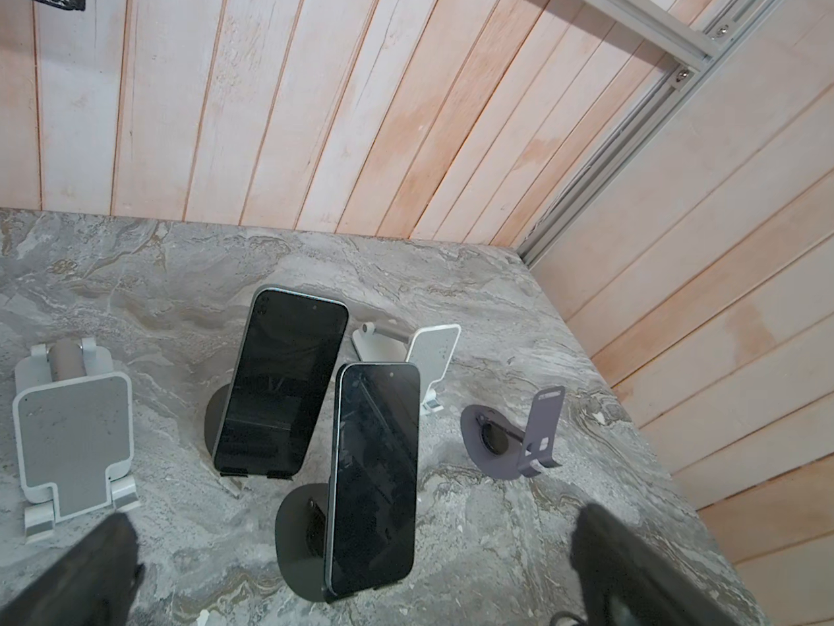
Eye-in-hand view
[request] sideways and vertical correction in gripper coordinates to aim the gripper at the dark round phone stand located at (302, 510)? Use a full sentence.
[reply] It's 1.6 in left and 9.5 in down in the gripper's frame.
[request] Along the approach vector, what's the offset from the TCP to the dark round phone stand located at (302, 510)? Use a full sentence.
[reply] Projected onto the approach axis, the distance from the fingertips to the dark round phone stand located at (302, 510) comes to 7.6 in.
